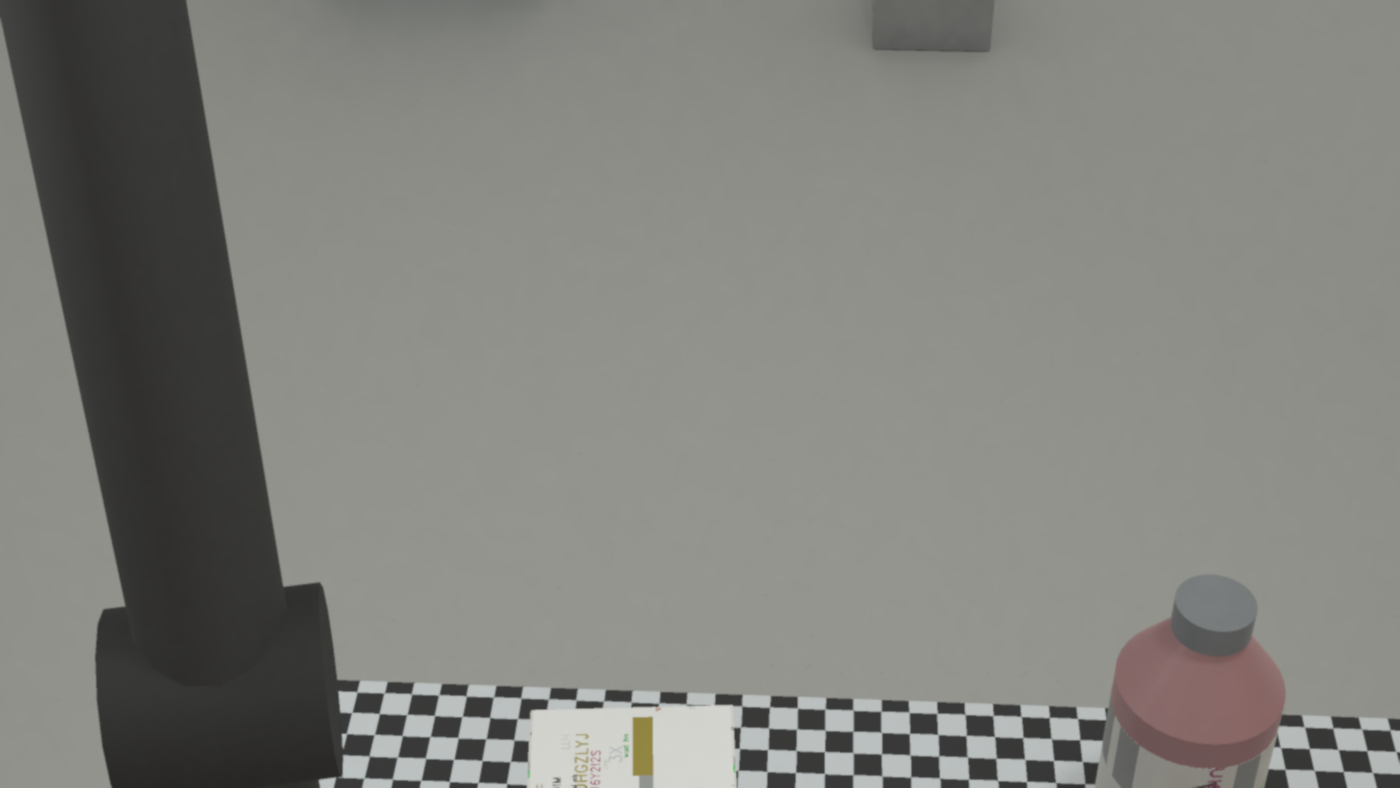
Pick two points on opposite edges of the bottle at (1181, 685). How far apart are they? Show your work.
Actual size ≈ 6.3 cm
Endpoints: (1114, 674), (1284, 703)
Apparent size = √((1284 − 1114)² + (703 − 674)²) = 172 px
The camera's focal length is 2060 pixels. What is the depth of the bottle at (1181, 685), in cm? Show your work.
Distance = focal length × actual size ÷ apparent size = 2060 × 6.3 ÷ 172 = 75.5 cm
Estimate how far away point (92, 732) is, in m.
1.780
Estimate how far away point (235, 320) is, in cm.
61.0
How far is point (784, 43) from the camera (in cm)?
269.4
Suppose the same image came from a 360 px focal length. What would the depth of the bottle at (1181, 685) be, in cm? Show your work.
Distance = focal length × actual size ÷ apparent size = 360 × 6.3 ÷ 172 = 13.2 cm
